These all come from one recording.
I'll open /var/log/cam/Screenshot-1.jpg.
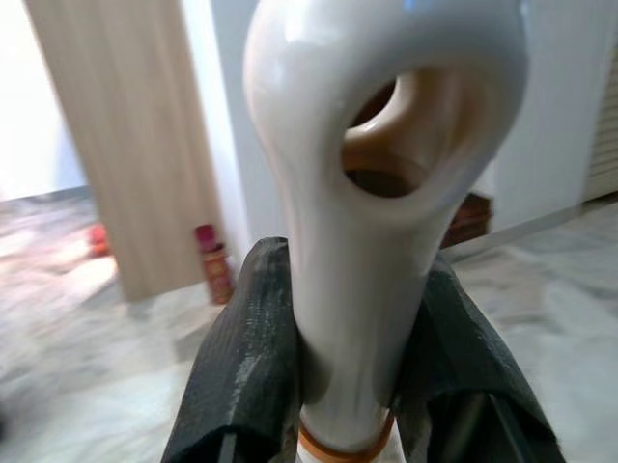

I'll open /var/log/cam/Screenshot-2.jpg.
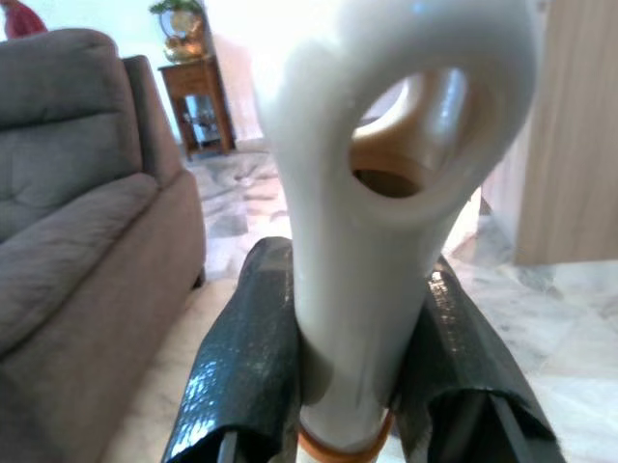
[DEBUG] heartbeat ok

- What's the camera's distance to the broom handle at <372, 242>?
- 2 inches.
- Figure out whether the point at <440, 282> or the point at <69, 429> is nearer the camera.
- The point at <440, 282>.
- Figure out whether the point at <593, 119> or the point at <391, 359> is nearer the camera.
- The point at <391, 359>.
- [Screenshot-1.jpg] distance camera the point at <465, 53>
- 2 inches.
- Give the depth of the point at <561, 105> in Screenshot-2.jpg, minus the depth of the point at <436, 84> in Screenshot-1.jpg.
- 38 inches.
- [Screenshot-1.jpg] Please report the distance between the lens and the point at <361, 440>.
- 3 inches.
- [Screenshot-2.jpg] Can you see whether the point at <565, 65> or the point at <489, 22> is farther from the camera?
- The point at <565, 65>.
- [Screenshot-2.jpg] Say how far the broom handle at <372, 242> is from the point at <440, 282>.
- 1 inch.
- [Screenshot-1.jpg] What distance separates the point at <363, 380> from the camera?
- 3 inches.
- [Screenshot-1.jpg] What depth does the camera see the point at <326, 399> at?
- 3 inches.
